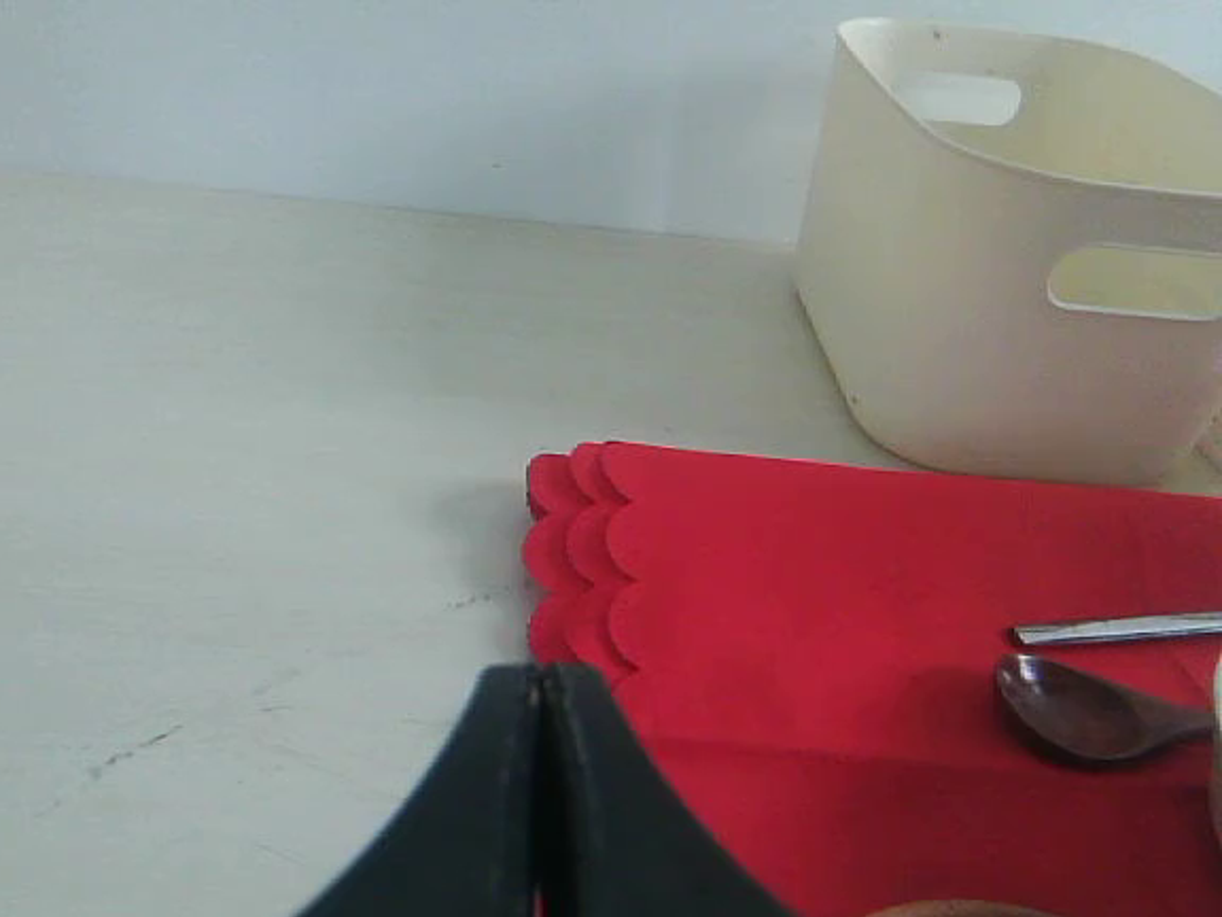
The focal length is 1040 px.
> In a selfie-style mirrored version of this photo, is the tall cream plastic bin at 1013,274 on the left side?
Yes
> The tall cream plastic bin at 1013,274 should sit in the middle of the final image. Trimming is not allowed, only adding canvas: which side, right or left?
Right
